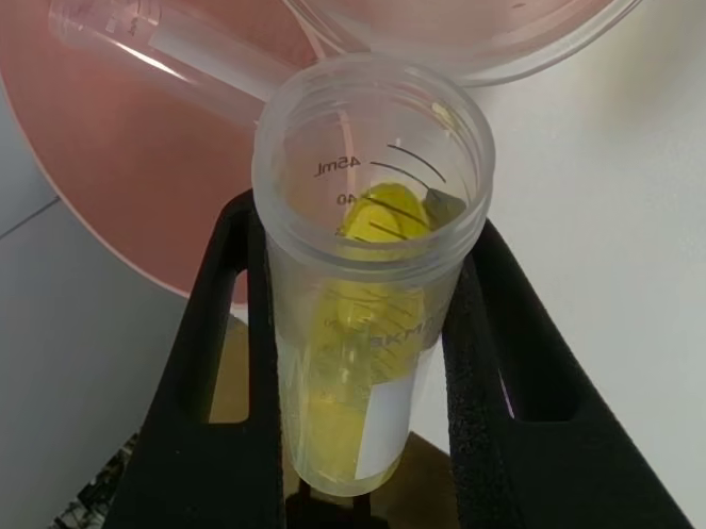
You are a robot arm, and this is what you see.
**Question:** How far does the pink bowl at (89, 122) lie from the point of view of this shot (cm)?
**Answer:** 26.9 cm.

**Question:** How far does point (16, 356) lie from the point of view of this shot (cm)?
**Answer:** 47.7 cm.

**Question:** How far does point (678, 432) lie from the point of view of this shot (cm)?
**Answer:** 29.2 cm.

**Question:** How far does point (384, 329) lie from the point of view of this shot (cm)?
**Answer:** 10.9 cm.

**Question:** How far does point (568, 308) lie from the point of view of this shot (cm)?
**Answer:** 28.1 cm.

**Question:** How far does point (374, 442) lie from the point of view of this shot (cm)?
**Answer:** 13.9 cm.

